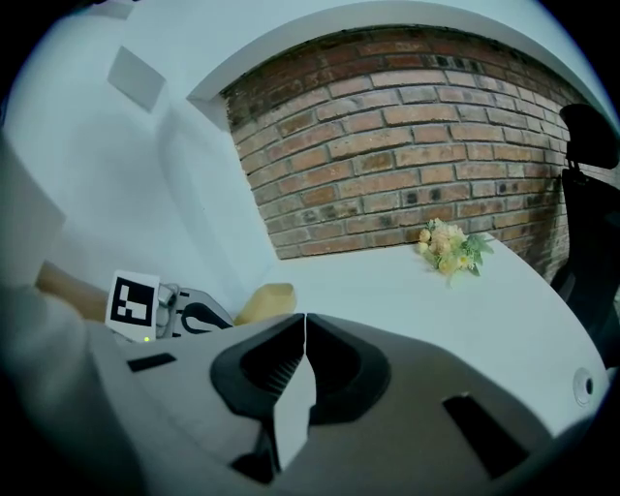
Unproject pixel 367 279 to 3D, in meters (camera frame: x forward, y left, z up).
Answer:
(0.352, -0.148, -0.086)

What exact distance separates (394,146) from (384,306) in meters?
0.406

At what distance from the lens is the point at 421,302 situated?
237 mm

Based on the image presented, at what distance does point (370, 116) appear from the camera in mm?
302

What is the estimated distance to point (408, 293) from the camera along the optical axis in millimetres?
270

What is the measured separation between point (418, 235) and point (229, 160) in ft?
2.191

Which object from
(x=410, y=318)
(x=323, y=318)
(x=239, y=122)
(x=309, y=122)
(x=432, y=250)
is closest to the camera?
(x=323, y=318)

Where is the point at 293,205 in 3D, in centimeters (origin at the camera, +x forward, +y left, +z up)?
(47.9, 5.5, 13.3)

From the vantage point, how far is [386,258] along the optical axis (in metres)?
0.403

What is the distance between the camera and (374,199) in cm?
40.0

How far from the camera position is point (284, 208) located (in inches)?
19.36

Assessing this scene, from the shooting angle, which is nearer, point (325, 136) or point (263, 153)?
point (325, 136)

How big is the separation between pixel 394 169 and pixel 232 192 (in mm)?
497

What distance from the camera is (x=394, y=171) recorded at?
352mm

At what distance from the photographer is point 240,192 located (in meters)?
0.458

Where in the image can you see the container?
(263, 303)

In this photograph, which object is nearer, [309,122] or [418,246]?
[309,122]

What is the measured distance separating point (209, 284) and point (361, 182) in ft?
1.736
